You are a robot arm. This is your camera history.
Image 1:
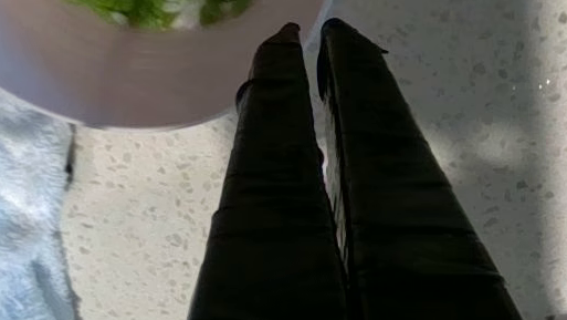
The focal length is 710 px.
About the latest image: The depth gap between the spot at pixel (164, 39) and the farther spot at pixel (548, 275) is 43 millimeters.
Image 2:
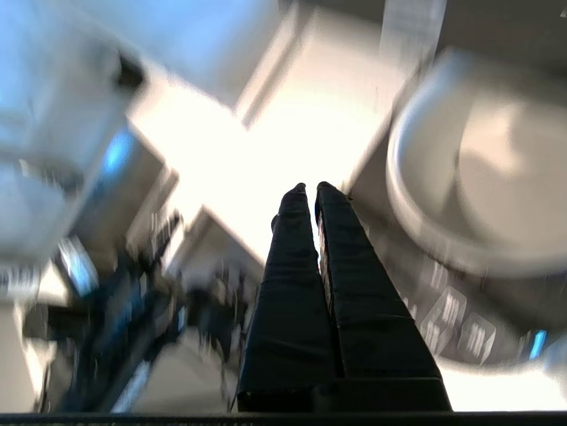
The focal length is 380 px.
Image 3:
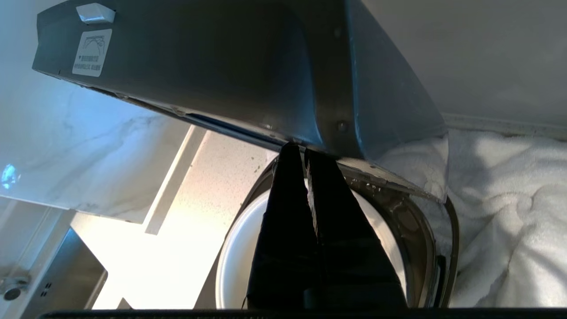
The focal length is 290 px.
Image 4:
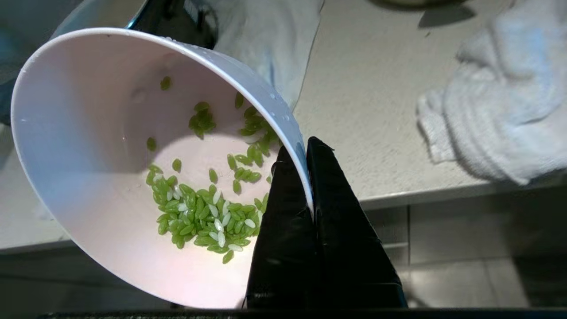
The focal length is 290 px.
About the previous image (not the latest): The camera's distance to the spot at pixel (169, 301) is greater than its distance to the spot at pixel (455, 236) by 242 millimeters.
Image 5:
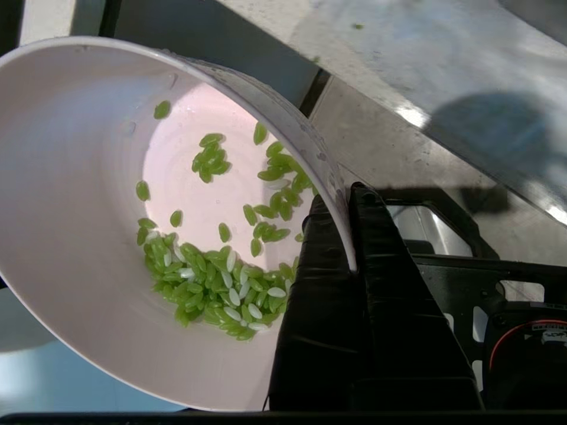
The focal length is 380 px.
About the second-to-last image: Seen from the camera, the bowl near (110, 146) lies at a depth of 169 millimeters.
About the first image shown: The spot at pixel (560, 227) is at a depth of 235 millimeters.
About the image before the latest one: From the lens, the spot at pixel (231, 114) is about 155 millimeters away.
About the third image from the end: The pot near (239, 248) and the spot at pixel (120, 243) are 535 millimeters apart.
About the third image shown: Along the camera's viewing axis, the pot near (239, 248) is 385 millimeters out.
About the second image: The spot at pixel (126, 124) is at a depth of 1047 millimeters.
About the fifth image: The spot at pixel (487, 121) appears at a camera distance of 284 millimeters.
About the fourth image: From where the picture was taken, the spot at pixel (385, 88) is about 394 millimeters away.
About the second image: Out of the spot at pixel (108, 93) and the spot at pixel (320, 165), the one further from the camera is the spot at pixel (108, 93).
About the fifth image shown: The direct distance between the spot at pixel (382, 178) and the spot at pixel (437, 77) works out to 922 millimeters.
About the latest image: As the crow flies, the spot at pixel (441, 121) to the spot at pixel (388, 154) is 891 millimeters.
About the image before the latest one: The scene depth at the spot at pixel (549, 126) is 265 millimeters.
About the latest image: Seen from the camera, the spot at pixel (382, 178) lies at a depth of 1193 millimeters.
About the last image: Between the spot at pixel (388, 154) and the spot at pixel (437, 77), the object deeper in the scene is the spot at pixel (388, 154).
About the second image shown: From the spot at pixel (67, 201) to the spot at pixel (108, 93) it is 355 millimeters.
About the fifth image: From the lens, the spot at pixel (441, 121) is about 301 millimeters away.
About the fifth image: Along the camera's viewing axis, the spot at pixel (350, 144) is 1223 millimeters out.
